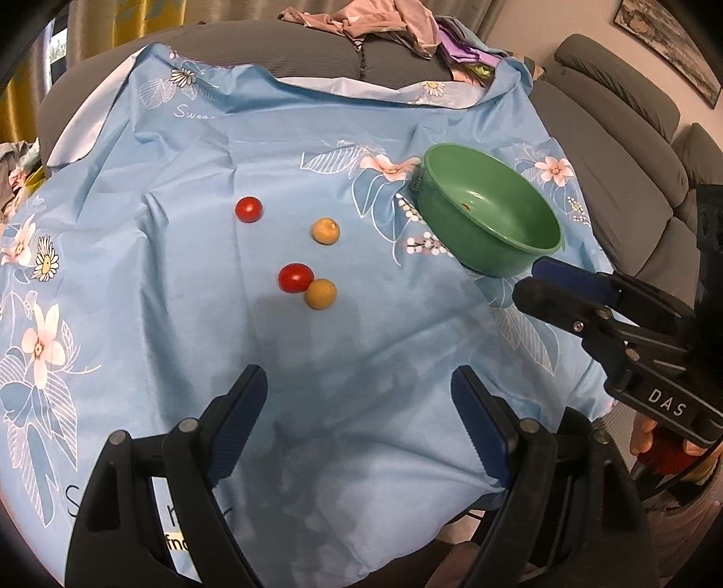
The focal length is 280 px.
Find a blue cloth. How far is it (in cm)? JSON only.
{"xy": [141, 299], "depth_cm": 16.3}
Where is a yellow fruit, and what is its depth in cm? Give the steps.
Pixel: (320, 295)
Opposite edges: (312, 308), (330, 281)
Apparent span = sqrt((330 - 312)^2 + (308 - 281)^2) = 32 px
True span: about 2.6 cm
Distance = focal length * true span / apparent span = 280 * 2.6 / 32 = 22.8 cm
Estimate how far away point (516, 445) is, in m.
0.06
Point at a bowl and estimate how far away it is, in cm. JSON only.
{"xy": [488, 215], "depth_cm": 38.1}
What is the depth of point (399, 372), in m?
0.20
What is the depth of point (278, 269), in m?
0.24
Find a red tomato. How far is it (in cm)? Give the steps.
Pixel: (294, 276)
Opposite edges: (278, 278), (313, 278)
Apparent span = 313 - 278 = 35 px
True span: about 3.0 cm
Distance = focal length * true span / apparent span = 280 * 3.0 / 35 = 24.0 cm
